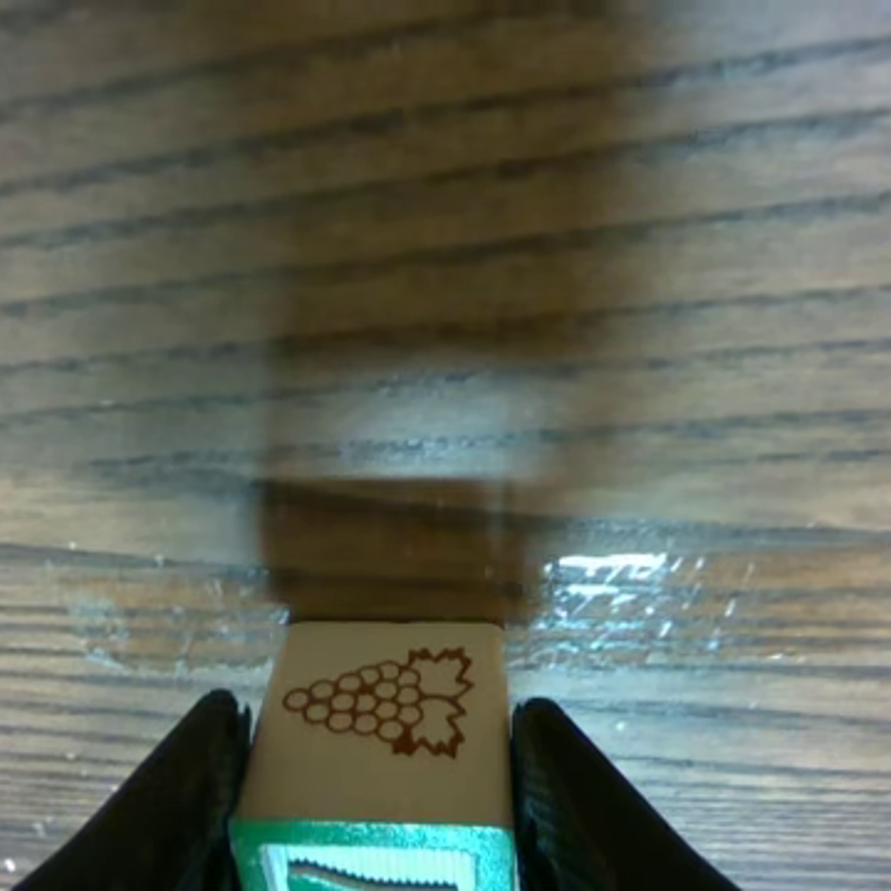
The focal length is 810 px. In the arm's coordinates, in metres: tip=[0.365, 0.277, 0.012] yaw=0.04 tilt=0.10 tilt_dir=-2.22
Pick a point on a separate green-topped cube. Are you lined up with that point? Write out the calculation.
Separate green-topped cube: at (377, 783)
Going straight down, the gripper lands at: (399, 737)
Offset right in the image ≈ -0.002 m
Offset up in the image ≈ 0.003 m
Image right, in the arm's axes = (cos(yaw), sin(yaw)) = (cos(0.04), sin(0.04)) = (0.999, 0.040)
Image up, in the arm's axes = (-sin(yaw), cos(yaw)) = (-0.040, 0.999)
Move = offset right · image right + offset up · image up = -0.002 · (0.999, 0.040) + 0.003 · (-0.040, 0.999) = (-0.002, 0.003) m
Target = tip + move = (0.365, 0.277) + (-0.002, 0.003) = (0.363, 0.280) m
Length of the move = √((-0.002)² + 0.003²) = 0.004 m
Lined up (within 0.02 m)? 0.004 < 0.02, so yes
